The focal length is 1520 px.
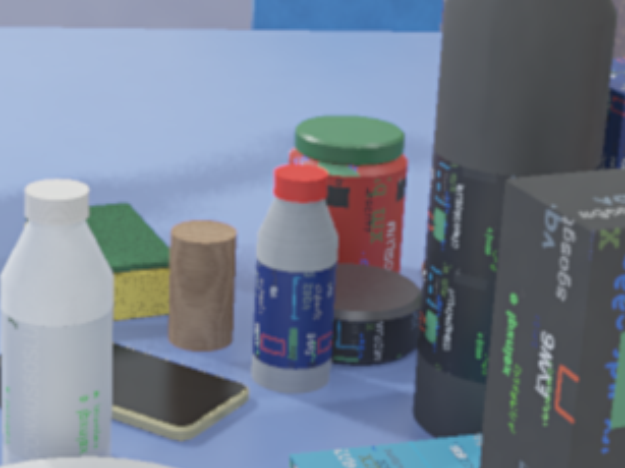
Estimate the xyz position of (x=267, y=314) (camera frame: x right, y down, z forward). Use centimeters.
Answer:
(-2.5, 4.5, 85.7)

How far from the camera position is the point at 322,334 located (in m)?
0.86

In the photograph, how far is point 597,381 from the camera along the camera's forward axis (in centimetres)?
52.7

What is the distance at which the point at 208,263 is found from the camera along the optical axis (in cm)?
89.5

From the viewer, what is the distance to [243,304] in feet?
3.24

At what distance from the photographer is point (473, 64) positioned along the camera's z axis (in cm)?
75.2

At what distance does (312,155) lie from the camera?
0.98 m

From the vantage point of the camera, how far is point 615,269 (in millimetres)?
513

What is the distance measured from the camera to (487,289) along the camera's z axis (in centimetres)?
78.3
